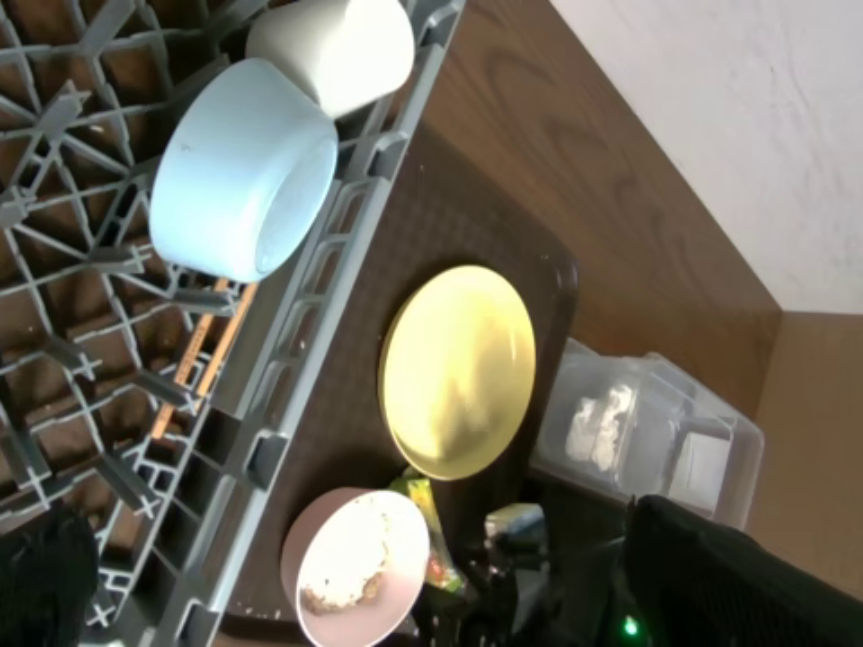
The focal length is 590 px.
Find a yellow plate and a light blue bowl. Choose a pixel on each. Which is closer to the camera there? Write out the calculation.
Yellow plate: at (459, 356), depth ≈ 51.9 cm
Light blue bowl: at (243, 180), depth ≈ 26.3 cm
Comparison: 26.3 < 51.9
Answer: light blue bowl
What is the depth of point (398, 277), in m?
0.47
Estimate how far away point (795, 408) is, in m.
0.92
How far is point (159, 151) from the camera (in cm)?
35.1
